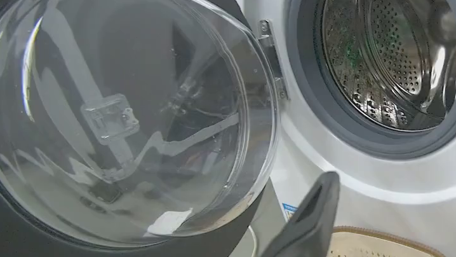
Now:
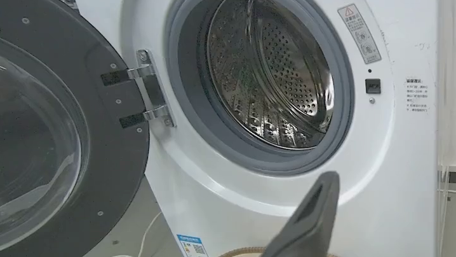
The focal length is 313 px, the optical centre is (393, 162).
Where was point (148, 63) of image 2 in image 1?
[268, 34]
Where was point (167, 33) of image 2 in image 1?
[288, 2]
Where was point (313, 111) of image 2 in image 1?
[416, 90]
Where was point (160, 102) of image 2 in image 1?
[278, 74]
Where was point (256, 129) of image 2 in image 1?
[360, 106]
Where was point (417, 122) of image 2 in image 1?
out of view
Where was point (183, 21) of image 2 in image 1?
out of view
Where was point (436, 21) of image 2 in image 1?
out of view
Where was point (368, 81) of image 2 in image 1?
out of view
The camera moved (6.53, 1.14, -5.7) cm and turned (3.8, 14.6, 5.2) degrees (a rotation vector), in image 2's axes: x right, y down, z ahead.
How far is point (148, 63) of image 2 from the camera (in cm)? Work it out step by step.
In image 1: (268, 34)
Lens distortion: too large to triangulate
Depth ≈ 53.4 cm
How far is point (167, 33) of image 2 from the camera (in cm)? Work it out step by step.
In image 1: (288, 2)
Lens distortion: too large to triangulate
Depth ≈ 50.3 cm
